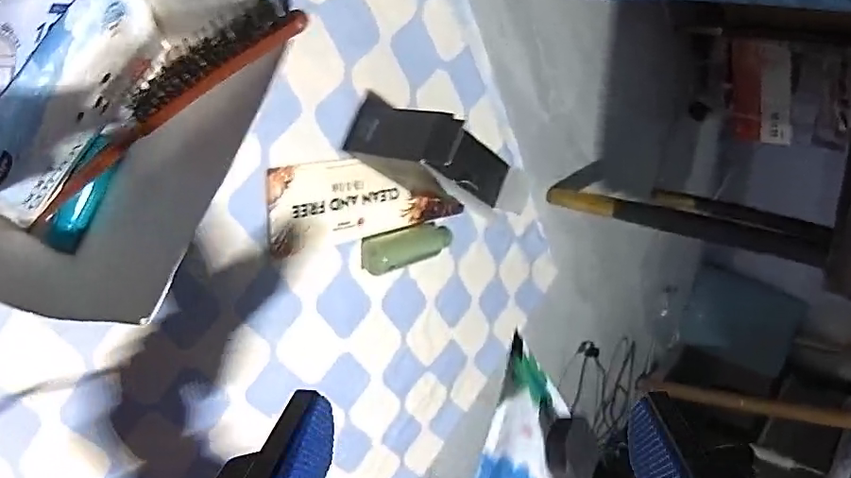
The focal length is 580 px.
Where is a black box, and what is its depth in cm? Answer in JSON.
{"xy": [428, 148], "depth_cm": 42.6}
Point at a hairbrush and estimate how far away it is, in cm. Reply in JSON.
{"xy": [220, 54], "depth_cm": 23.9}
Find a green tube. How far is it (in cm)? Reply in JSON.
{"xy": [406, 249], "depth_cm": 54.9}
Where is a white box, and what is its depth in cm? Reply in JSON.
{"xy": [159, 266], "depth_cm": 24.1}
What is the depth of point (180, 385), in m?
0.406
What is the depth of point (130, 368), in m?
0.367
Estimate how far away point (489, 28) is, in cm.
60.2
